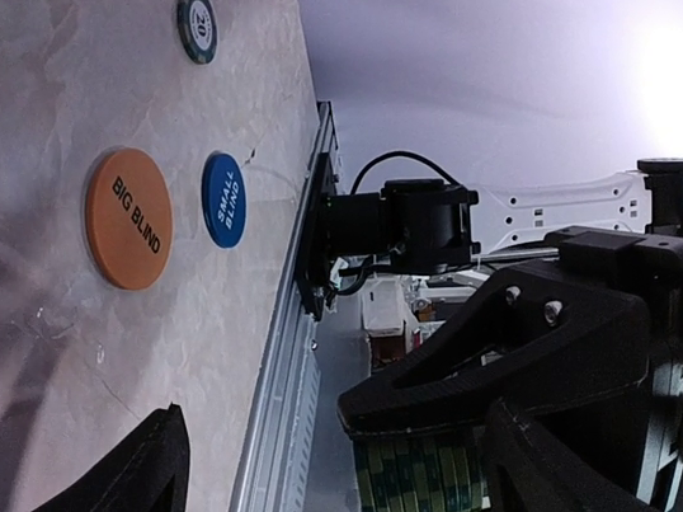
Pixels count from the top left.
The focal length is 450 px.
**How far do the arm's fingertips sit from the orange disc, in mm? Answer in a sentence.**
The straight-line distance between the gripper tips and the orange disc is 96 mm.

